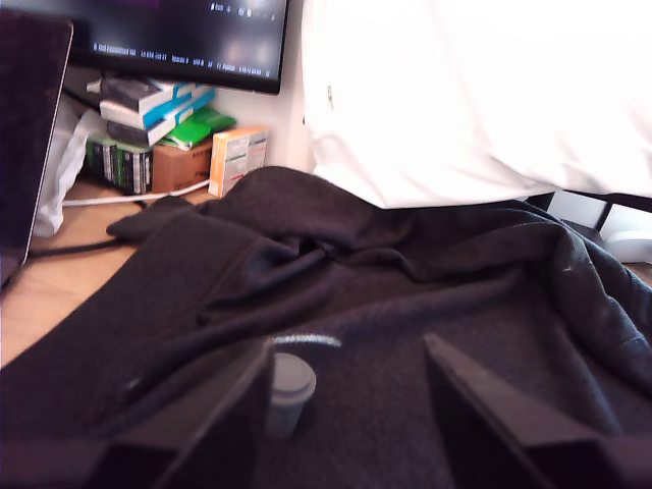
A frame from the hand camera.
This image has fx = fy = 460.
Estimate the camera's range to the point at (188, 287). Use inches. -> The point at (188, 287) sits about 13.9 in away.
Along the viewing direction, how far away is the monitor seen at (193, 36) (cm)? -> 50.9 cm from the camera.
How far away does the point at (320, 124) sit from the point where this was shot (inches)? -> Its depth is about 18.3 in.
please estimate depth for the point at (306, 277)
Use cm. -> Its depth is about 40.6 cm.
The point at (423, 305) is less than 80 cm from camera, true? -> yep
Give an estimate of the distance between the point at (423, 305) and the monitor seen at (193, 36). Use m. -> It comes to 0.381 m.
